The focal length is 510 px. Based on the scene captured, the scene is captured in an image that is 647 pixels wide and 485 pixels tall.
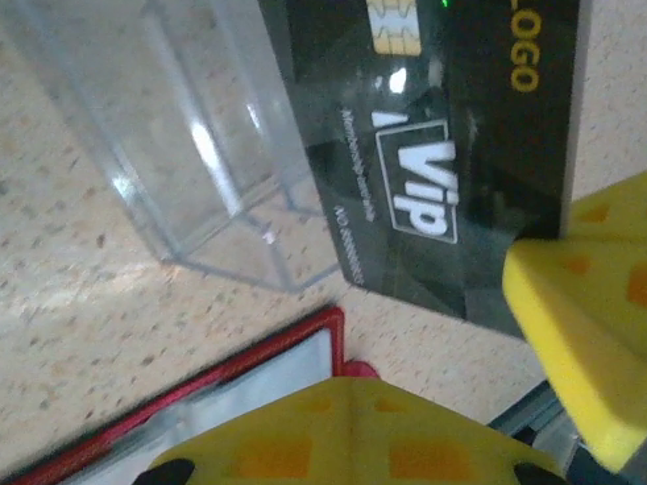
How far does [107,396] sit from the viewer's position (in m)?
0.168

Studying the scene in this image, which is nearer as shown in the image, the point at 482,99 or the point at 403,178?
the point at 482,99

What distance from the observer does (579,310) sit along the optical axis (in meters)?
0.079

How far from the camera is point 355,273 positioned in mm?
136

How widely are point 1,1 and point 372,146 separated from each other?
84 millimetres

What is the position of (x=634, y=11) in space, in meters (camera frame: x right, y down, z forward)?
(0.188, -0.139, 0.292)

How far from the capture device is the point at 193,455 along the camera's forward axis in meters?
0.066

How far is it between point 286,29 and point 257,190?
8.2 centimetres

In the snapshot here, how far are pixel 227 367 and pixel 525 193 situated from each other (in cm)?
13.7

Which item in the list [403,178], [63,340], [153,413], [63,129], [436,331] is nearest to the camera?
[403,178]

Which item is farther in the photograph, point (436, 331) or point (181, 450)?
point (436, 331)

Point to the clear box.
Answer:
(189, 99)

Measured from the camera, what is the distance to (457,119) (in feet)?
0.281

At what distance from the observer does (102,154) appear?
13.4 cm

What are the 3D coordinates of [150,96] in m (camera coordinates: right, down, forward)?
(-0.045, -0.038, 0.135)

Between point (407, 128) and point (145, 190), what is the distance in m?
0.085

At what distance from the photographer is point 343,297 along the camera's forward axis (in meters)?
0.226

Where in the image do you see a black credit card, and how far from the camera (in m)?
(424, 125), 0.091 m

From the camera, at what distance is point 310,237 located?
197 millimetres
